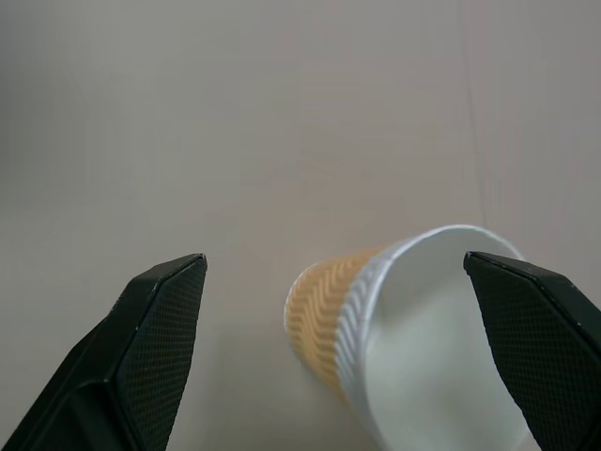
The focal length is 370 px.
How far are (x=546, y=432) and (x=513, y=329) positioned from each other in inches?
0.78

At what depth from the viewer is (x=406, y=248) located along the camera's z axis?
0.382ft

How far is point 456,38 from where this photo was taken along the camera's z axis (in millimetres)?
248

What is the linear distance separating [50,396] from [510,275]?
89 mm

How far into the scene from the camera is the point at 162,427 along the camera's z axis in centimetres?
6.9

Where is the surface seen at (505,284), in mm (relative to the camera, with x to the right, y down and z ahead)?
(48, 13, 83)

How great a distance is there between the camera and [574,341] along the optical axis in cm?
6.2

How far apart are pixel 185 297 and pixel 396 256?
0.211ft

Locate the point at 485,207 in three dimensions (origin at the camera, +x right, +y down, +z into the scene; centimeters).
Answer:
(13.1, -1.3, 24.9)

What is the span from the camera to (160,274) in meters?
0.078

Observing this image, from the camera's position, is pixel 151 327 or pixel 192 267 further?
pixel 192 267

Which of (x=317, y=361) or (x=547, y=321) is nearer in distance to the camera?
(x=547, y=321)

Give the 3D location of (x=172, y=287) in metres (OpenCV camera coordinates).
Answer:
(-0.026, 0.013, 0.078)

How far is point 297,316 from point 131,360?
110 mm

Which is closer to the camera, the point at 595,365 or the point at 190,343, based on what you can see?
the point at 595,365

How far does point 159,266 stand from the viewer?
8.7 cm

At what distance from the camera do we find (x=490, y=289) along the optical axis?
3.52 inches

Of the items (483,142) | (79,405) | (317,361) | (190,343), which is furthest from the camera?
(483,142)

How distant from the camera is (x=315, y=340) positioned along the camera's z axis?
14.5cm

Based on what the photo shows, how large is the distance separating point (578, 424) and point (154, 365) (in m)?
0.074

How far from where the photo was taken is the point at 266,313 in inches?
6.88

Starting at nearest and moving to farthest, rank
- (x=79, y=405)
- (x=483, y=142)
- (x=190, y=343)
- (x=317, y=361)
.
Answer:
(x=79, y=405) < (x=190, y=343) < (x=317, y=361) < (x=483, y=142)
